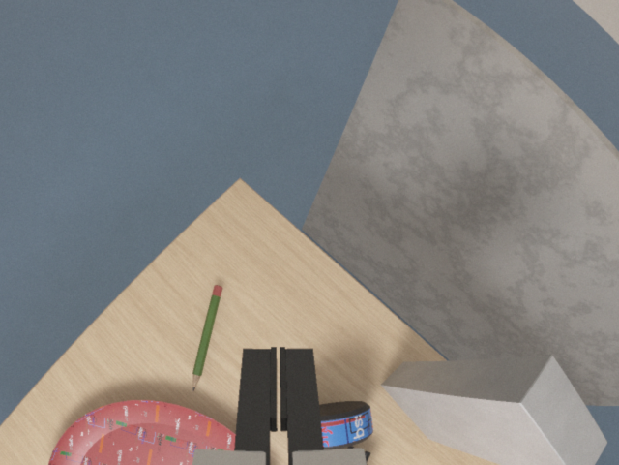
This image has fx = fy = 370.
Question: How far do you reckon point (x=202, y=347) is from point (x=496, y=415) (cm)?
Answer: about 30.3 centimeters

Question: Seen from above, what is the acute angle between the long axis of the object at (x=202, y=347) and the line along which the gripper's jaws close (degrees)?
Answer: about 77 degrees

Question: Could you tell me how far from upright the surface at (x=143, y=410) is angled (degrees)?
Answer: about 57 degrees

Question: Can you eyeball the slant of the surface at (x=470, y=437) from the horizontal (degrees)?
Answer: about 90 degrees

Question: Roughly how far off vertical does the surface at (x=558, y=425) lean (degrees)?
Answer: about 90 degrees

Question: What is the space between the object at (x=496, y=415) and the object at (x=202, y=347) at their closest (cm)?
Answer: about 20.6 centimeters

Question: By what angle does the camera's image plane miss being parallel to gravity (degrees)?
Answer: about 69 degrees

